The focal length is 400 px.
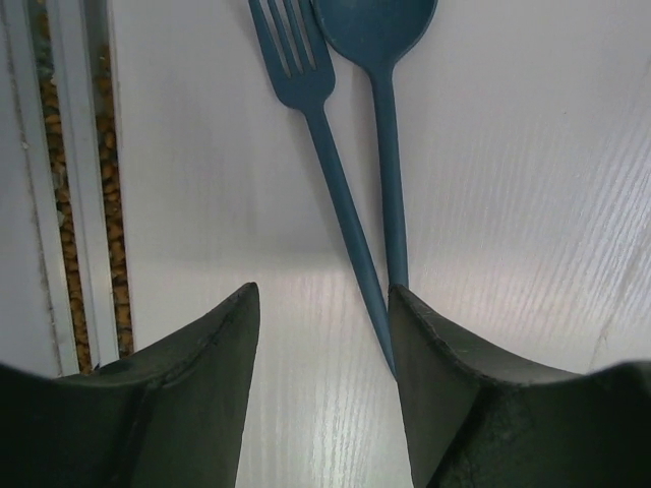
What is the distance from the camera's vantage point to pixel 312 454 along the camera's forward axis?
0.684 feet

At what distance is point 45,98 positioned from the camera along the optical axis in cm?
18.7

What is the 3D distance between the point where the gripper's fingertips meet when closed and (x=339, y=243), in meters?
0.03

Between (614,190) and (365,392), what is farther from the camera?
(365,392)

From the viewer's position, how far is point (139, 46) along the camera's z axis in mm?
140

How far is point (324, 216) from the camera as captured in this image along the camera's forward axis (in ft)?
0.54

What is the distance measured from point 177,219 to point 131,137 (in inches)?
1.39

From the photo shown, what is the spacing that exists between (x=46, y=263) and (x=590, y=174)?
272 mm

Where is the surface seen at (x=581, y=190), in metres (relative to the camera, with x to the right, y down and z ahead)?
(0.106, -0.023, 0.165)

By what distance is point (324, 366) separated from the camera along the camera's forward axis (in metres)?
0.19

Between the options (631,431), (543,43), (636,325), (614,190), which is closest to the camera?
(631,431)

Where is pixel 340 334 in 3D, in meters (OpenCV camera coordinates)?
(0.005, 0.042, 0.184)

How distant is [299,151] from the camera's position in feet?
0.51

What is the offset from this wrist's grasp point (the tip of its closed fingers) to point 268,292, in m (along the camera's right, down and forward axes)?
(-0.025, 0.002, 0.026)

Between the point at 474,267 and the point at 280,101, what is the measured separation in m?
0.11

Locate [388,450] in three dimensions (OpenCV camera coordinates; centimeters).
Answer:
(3.2, 11.0, 20.9)

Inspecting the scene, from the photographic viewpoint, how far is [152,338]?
0.596ft

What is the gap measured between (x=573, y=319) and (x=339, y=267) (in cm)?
11.5

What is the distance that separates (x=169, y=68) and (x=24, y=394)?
0.13 meters

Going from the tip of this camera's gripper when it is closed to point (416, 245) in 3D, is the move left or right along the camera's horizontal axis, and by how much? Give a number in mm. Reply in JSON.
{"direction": "right", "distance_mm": 40}

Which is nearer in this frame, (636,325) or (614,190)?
(614,190)

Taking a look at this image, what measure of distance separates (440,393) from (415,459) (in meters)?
0.04

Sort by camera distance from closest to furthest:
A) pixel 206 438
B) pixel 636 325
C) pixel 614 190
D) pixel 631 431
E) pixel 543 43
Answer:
pixel 631 431, pixel 206 438, pixel 543 43, pixel 614 190, pixel 636 325

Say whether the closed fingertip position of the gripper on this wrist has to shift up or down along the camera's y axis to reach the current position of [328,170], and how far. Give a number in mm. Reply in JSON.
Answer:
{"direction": "up", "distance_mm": 47}

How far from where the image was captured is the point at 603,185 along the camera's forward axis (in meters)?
0.16

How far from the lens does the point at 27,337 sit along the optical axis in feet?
0.69

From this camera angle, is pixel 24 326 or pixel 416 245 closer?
pixel 416 245
